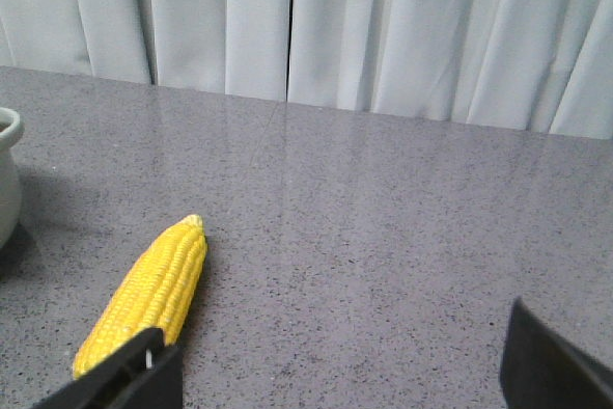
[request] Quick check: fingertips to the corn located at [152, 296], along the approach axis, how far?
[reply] approximately 19.4 centimetres
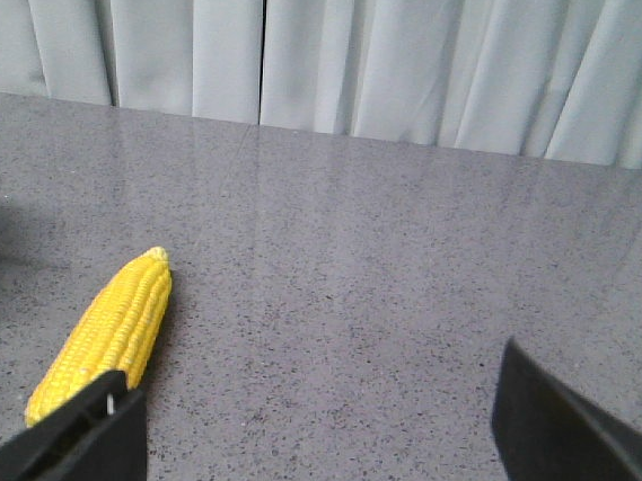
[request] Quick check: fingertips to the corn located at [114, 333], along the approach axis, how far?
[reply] approximately 19.6 centimetres
